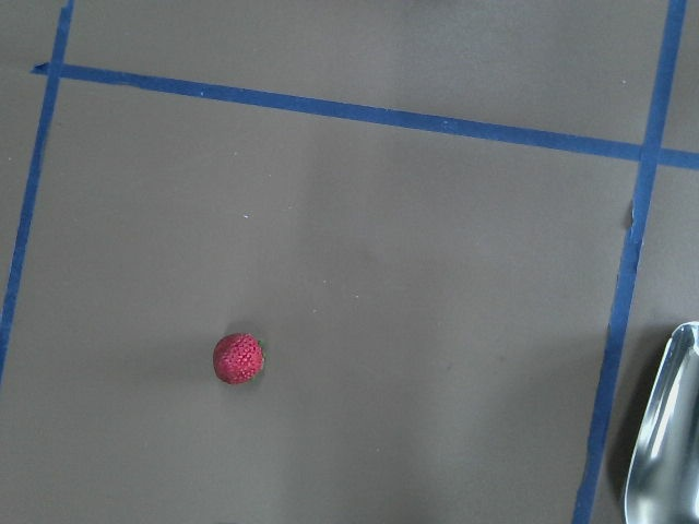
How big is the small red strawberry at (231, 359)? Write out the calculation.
Physical span ≈ 3.0 cm
Edge pixels: (213, 364), (262, 352)
Span in the image = √((262 − 213)² + (364 − 352)²) = 50 px
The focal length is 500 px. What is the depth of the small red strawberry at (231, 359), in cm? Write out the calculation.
Depth = focal length × physical span ÷ span in the image = 500 × 3.0 ÷ 50 = 30.0 cm
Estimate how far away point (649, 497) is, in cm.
28.5
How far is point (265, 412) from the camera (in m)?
0.33
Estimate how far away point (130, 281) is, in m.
0.34
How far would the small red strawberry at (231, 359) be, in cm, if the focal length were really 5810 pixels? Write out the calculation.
Depth = focal length × physical span ÷ span in the image = 5810 × 3.0 ÷ 50 = 348.6 cm
